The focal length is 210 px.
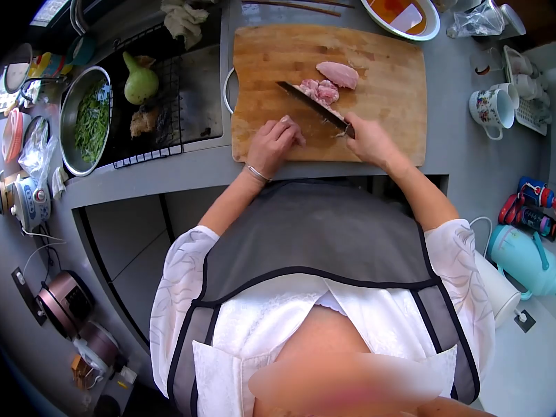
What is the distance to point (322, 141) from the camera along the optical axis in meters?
0.424

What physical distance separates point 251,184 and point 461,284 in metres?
0.365

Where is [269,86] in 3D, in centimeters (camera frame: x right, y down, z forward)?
(-2.2, -25.0, 38.7)

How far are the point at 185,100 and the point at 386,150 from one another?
677 mm

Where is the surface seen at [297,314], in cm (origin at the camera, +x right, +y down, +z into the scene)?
(1.4, 8.8, 16.1)

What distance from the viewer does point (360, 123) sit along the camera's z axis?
0.318 m

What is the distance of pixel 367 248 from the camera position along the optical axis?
0.660 ft

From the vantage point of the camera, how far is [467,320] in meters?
0.131

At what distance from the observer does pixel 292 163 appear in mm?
460

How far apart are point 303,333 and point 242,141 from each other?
38.0 cm

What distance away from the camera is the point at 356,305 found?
6.52 inches

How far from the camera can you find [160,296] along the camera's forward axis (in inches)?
8.41

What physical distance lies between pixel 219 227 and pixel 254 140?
167 millimetres

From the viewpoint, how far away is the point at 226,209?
365mm

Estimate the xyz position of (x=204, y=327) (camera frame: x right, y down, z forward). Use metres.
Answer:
(-0.075, 0.116, 0.176)

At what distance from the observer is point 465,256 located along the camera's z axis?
17.4 centimetres

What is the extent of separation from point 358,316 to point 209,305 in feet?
0.469
